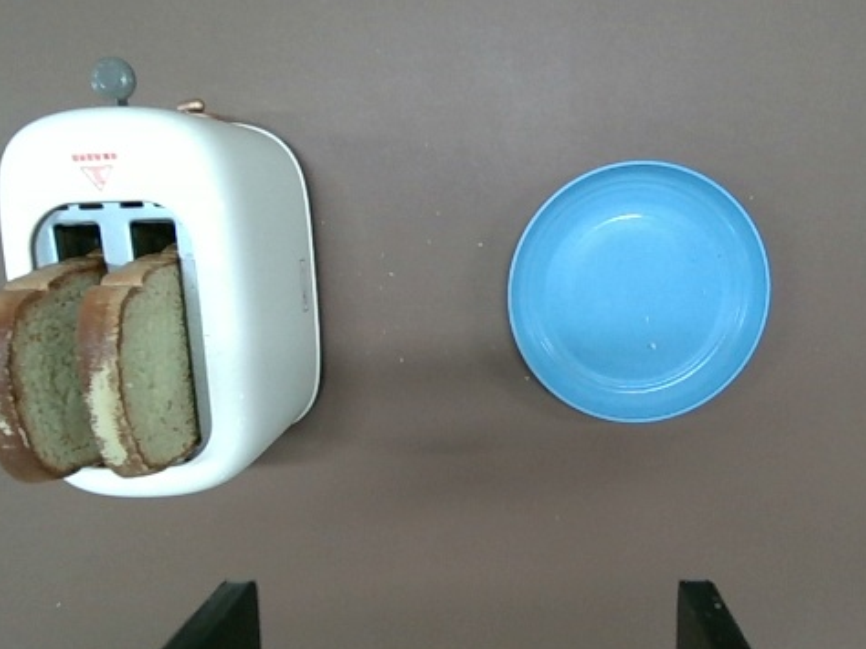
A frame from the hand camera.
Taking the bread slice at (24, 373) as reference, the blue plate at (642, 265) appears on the right side in the photo.
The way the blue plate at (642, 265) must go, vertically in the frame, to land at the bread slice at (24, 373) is down.
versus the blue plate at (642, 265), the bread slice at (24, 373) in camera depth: closer
